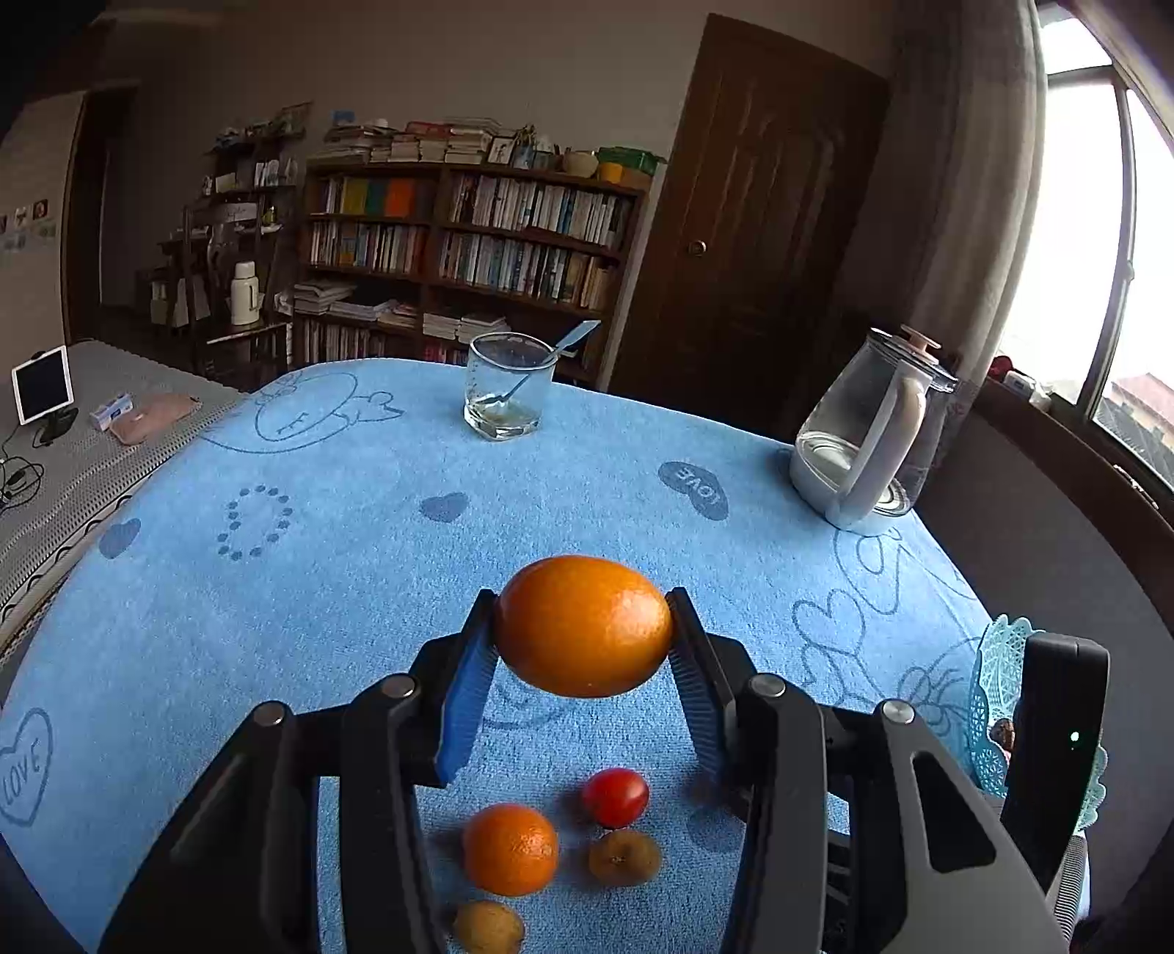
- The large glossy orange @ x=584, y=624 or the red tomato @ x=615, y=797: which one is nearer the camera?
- The large glossy orange is in front.
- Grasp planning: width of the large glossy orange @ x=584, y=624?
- Around 42 mm, I'd say.
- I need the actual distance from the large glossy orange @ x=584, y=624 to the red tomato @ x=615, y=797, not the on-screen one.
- Estimated: 111 mm.
